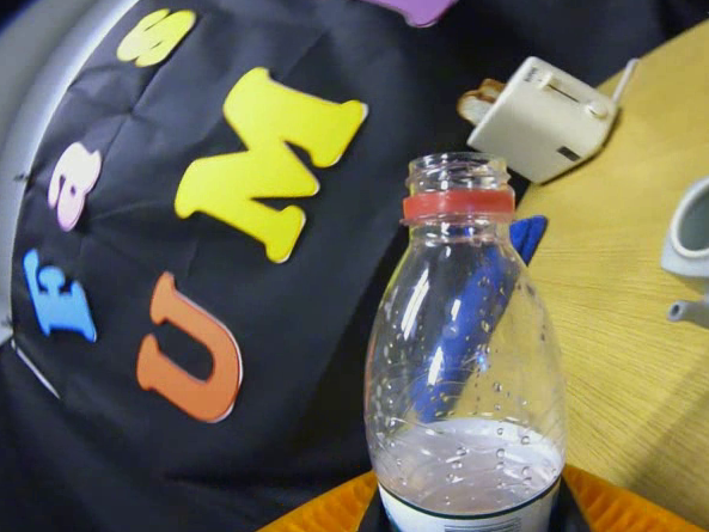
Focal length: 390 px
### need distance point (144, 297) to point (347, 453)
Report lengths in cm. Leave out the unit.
57.4

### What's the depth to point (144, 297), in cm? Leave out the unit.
75.3

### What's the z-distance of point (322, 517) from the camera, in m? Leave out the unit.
0.092

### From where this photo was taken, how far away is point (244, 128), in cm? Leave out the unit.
67.2

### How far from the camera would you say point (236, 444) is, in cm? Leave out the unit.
70.6

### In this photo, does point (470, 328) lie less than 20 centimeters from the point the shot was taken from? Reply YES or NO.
YES

